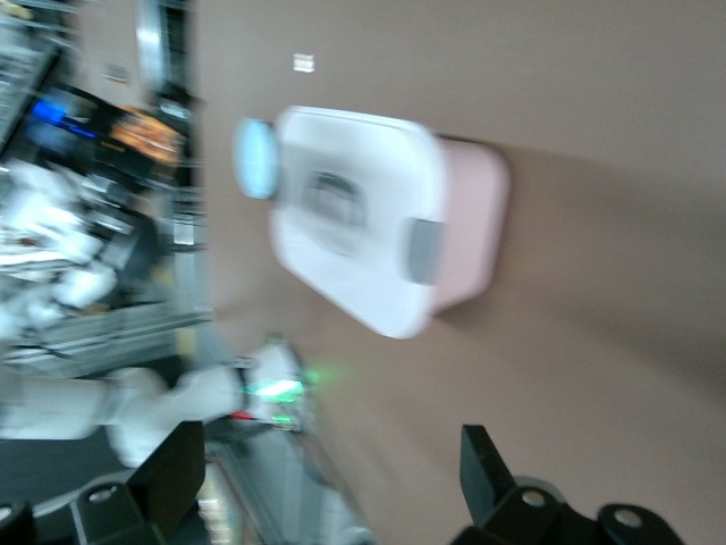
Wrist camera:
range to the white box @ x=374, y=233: 49.1 centimeters
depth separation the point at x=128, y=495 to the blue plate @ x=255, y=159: 93.6 centimeters
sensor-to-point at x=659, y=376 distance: 41.6 centimeters
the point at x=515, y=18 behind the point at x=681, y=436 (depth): 7.0 centimeters
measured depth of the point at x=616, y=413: 45.5 centimeters
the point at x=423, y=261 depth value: 44.0 centimeters
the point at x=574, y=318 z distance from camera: 47.7 centimeters
